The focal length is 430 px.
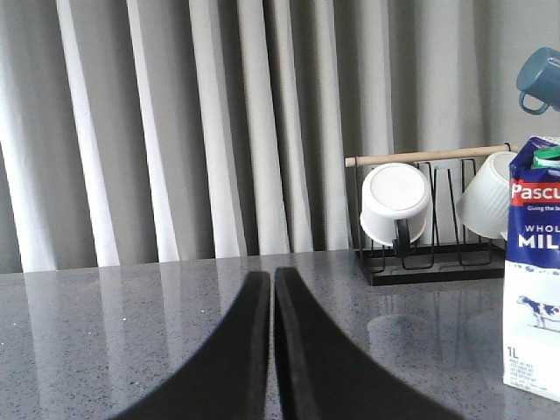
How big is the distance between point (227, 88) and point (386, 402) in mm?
754

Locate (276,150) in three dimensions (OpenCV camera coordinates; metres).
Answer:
(-0.006, -0.072, 0.781)

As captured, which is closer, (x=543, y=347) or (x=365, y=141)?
(x=543, y=347)

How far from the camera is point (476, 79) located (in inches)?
30.86

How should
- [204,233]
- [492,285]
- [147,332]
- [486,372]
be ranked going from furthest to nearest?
[204,233], [492,285], [147,332], [486,372]

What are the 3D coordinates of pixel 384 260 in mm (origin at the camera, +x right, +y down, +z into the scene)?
(163, 109, 671)

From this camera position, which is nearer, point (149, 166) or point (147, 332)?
point (147, 332)

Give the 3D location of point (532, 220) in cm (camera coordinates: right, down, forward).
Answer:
(18.9, 2.2, 32.5)

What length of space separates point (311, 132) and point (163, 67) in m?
0.289

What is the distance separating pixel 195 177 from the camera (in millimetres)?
810

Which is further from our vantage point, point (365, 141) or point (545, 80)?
point (365, 141)

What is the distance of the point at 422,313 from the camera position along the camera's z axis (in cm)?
50.8

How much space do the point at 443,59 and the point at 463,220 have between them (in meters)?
0.288

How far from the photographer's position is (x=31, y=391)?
408mm

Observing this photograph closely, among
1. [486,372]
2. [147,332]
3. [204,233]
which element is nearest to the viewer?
[486,372]

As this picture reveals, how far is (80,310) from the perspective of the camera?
602 millimetres

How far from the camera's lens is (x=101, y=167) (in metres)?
0.774

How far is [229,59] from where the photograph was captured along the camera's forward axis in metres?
0.779

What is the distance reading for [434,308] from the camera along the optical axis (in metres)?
0.522

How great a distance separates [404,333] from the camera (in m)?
0.464

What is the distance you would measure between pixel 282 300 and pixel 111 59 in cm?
78.7

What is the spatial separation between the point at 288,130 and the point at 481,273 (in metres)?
0.386

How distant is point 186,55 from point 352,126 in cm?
32.9
